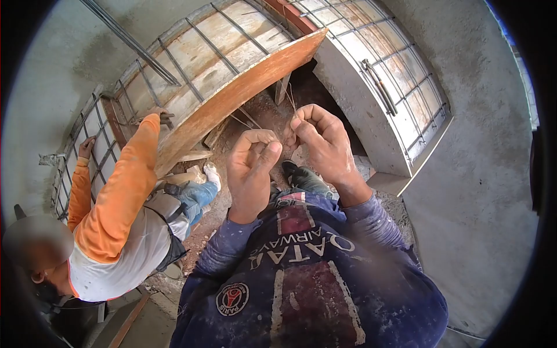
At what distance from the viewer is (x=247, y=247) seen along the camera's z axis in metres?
0.336

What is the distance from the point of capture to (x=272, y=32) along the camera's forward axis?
553 millimetres

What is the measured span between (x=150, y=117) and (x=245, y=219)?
439 millimetres

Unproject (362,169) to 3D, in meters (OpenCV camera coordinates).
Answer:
(0.776, -0.008, 1.403)

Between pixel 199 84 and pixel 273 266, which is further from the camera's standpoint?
pixel 199 84

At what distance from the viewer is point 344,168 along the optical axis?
0.240 metres

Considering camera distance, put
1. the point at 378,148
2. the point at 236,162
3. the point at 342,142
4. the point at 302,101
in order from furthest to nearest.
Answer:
the point at 302,101
the point at 378,148
the point at 236,162
the point at 342,142

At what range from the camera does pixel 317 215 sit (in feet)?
1.277

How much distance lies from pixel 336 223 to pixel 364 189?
0.146m

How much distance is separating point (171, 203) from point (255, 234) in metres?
0.446

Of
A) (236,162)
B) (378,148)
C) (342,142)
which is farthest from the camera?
(378,148)

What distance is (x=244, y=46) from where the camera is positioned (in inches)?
21.94

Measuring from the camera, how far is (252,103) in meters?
1.310

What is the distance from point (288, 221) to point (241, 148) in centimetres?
21.0

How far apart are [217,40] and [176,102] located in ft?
0.980

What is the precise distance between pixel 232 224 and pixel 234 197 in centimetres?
5.3

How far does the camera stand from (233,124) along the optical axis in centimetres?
137.7

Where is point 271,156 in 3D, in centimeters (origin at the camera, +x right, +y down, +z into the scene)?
(-0.1, -2.1, 25.2)

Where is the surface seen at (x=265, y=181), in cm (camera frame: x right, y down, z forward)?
(-0.9, 1.6, 25.2)

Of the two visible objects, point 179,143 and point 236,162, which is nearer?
point 236,162

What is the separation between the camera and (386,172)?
674mm

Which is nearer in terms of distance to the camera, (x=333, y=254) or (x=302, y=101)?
(x=333, y=254)

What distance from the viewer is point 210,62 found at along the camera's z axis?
55.8 centimetres
